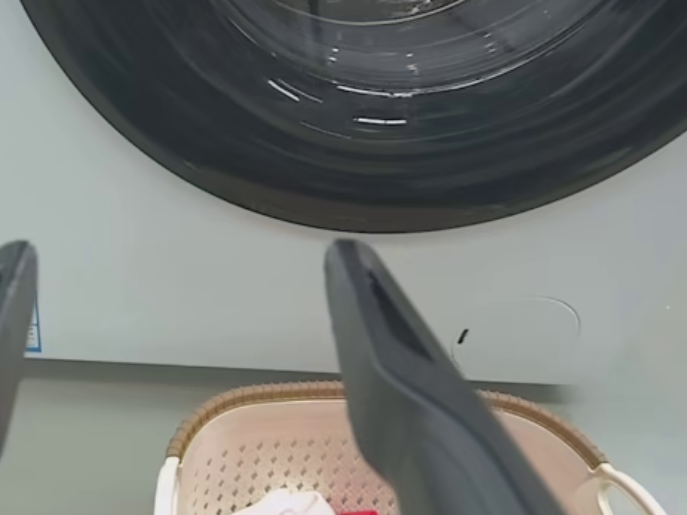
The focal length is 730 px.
Question: hey which is further back, the point at (632, 0) or the point at (533, 303)
Answer: The point at (533, 303).

Question: What's the as-the-crow-flies distance from the point at (632, 0) to the basket located at (270, 445)? Spell it out.
Answer: Thirty-eight centimetres.

Question: Checking: how far is the basket located at (270, 445) from my camera right now? Spell it out.
Answer: Fifty-two centimetres.

Question: Does the gap between the lens and the point at (211, 281) exceed 30 centimetres? (yes/no)
Answer: Yes.

Question: Camera distance of the point at (298, 202)? Spell it out.
Answer: Fifty centimetres.

Question: I'm wondering how far the point at (209, 267) is from the point at (686, 21). Spell it out.
Answer: Thirty-six centimetres.

